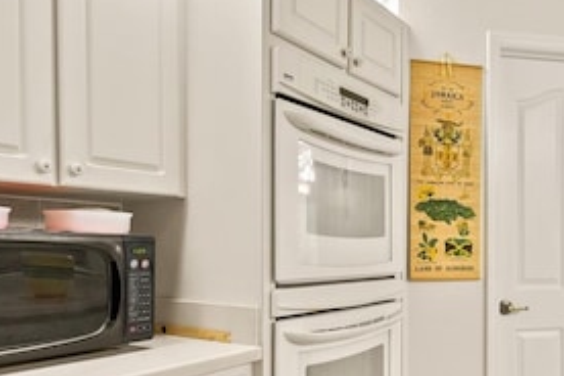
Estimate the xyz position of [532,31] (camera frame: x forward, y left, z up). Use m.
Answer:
(2.59, -1.12, 0.68)

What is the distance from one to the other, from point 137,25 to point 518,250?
1818 millimetres

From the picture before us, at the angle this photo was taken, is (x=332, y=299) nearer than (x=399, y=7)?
Yes

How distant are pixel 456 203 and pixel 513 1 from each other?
3.09 feet

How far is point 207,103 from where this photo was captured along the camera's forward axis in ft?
5.93

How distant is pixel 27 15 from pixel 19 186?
0.42 meters

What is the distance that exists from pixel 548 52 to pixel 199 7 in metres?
1.61

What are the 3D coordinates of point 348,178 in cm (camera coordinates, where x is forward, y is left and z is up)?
(197, -23, 2)

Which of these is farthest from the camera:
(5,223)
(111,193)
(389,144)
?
(389,144)

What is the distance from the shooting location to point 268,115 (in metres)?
1.67

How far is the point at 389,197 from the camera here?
7.21 feet

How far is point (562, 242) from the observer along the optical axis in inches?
102

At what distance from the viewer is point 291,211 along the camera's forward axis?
168 centimetres

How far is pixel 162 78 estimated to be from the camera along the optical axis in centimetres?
182

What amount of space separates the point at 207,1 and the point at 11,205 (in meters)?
0.82

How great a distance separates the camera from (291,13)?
1.77m

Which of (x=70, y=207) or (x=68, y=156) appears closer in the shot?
(x=68, y=156)

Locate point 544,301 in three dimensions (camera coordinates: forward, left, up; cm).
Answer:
(255, -121, -52)

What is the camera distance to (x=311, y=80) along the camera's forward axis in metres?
1.81

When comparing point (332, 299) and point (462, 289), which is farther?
point (462, 289)

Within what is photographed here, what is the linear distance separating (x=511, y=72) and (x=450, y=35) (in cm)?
36

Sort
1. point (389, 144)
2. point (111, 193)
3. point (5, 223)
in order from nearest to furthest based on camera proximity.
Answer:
point (5, 223) < point (111, 193) < point (389, 144)

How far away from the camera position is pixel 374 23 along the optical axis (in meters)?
2.19
